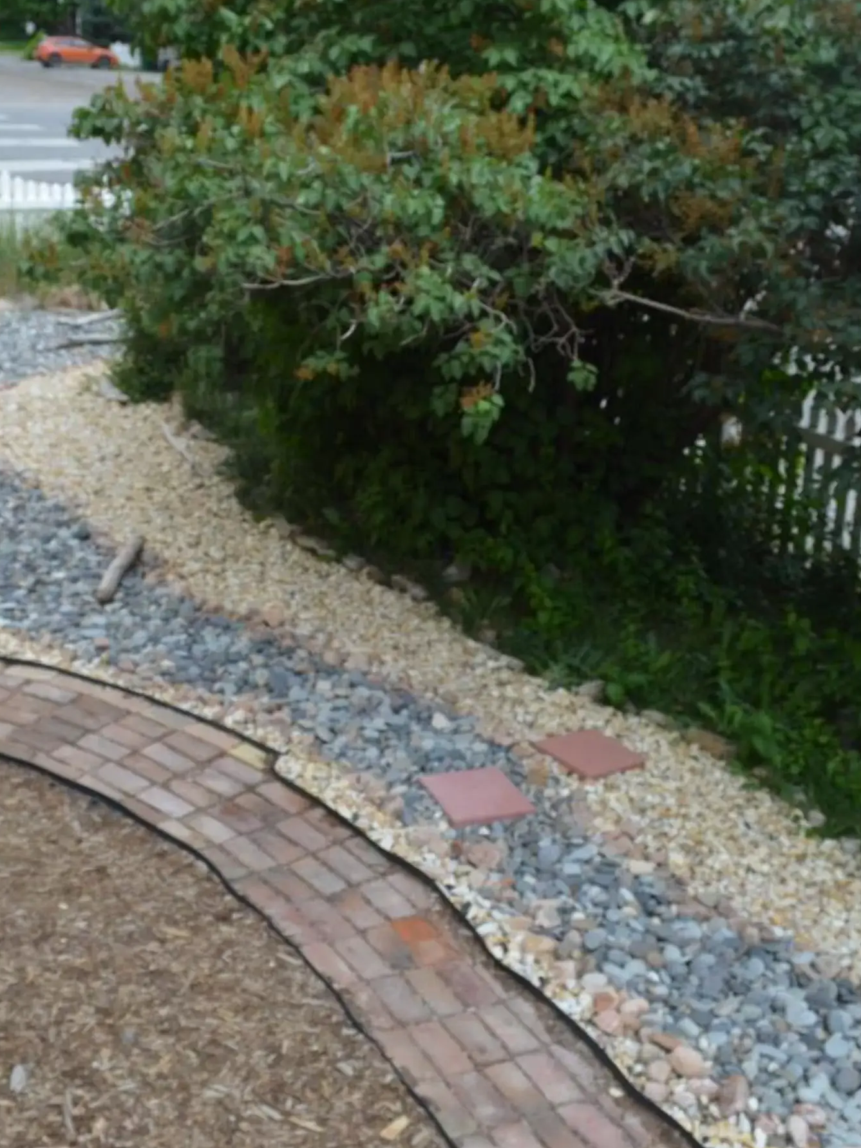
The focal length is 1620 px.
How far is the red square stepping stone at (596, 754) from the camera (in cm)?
498.4
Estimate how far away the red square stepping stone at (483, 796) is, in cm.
468.8
